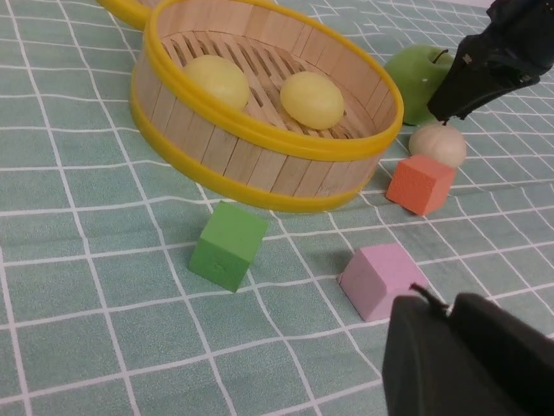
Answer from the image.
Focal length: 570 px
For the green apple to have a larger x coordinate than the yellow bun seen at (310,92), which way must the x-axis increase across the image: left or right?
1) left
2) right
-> 2
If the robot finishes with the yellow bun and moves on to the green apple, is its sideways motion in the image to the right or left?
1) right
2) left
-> 1
